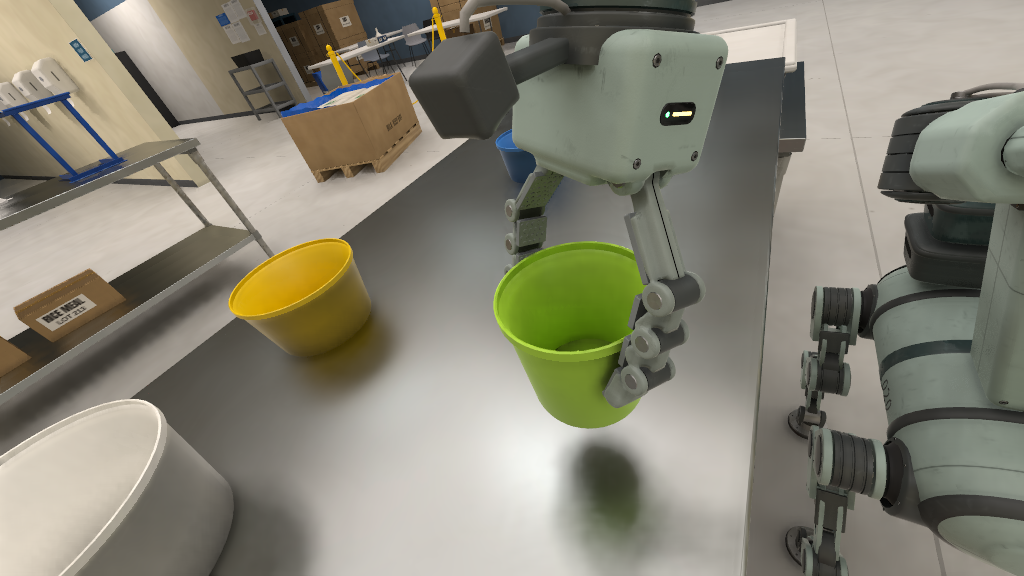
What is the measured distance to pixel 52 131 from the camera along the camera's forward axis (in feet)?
20.35

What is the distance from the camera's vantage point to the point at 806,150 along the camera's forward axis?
2.28 m

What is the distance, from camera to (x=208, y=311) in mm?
2434

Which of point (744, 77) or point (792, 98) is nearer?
point (744, 77)

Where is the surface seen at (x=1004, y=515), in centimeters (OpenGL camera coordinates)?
(61.1, -28.2, -47.4)

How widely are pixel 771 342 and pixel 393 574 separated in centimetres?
147.6

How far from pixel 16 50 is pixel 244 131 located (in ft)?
9.51

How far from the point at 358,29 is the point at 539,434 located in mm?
12355

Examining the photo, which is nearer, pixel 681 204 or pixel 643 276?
pixel 643 276

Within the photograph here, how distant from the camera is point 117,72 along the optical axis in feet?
13.68

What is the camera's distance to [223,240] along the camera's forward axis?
2.62 metres

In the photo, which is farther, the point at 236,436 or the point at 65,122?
the point at 65,122

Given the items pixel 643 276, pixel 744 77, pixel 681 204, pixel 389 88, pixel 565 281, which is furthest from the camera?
pixel 389 88

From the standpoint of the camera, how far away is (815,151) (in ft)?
7.39

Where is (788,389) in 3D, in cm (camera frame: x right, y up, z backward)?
(88.2, -32.4, -121.7)

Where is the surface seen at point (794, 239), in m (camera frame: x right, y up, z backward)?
(1.280, 0.220, -1.729)

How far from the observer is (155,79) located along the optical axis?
10090 mm

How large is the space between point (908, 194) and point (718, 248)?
196 mm

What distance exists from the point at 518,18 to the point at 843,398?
9.37m

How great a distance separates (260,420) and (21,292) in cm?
516.4

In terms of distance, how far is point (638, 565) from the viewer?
0.26m

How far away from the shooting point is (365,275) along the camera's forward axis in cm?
61.8

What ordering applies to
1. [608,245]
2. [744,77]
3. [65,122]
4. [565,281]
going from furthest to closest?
[65,122] → [744,77] → [565,281] → [608,245]
